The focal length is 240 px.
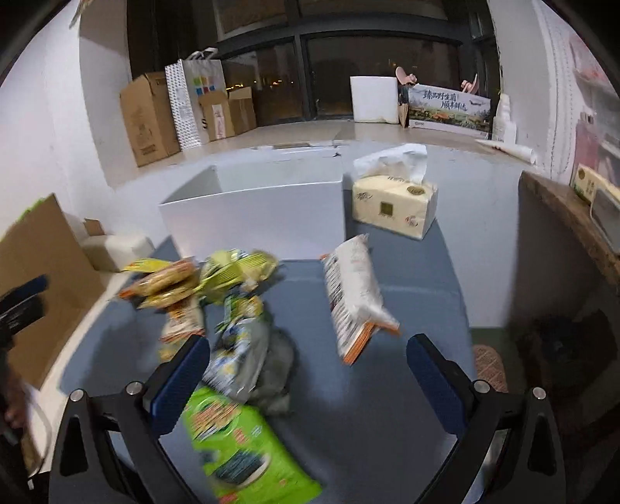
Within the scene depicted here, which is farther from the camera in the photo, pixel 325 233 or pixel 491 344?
pixel 491 344

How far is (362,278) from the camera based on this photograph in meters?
0.241

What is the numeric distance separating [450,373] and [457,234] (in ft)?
1.863

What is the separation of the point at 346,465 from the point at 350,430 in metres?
0.034

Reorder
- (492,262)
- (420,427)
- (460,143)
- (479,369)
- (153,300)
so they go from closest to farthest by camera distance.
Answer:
(420,427) < (153,300) < (460,143) < (492,262) < (479,369)

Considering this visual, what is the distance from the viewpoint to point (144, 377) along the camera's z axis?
0.729ft

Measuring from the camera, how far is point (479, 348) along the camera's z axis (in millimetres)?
725

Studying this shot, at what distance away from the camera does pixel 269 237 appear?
1.108 feet

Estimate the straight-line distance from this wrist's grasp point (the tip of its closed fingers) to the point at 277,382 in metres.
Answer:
0.099

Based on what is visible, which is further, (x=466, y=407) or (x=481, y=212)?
(x=481, y=212)

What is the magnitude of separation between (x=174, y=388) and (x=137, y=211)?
0.943 m

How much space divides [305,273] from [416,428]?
9.58 inches

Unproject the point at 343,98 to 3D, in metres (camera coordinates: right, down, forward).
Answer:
(0.163, -0.725, 0.822)

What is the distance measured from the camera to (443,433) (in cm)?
14.8

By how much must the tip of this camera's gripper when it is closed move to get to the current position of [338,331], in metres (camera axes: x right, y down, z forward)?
(0.031, 0.025, 0.097)

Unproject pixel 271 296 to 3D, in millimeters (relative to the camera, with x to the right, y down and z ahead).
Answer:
(-45, 37, 308)

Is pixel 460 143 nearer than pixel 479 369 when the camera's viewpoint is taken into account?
Yes

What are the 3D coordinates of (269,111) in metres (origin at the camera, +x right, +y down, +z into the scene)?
(-0.167, -0.729, 0.926)

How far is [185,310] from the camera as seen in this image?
0.277 m

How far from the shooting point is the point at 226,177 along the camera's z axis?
0.489 m

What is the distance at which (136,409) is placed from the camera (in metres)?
0.049

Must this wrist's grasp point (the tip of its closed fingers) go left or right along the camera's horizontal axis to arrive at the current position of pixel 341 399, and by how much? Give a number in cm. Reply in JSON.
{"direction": "right", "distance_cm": 3.2}

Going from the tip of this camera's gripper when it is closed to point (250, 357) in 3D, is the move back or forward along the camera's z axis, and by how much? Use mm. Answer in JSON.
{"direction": "forward", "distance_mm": 54}

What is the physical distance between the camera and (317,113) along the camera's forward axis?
894 millimetres

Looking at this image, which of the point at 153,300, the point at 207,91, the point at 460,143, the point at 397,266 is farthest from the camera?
the point at 207,91

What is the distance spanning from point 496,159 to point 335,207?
44.1 centimetres

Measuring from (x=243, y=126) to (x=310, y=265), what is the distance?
32.01 inches
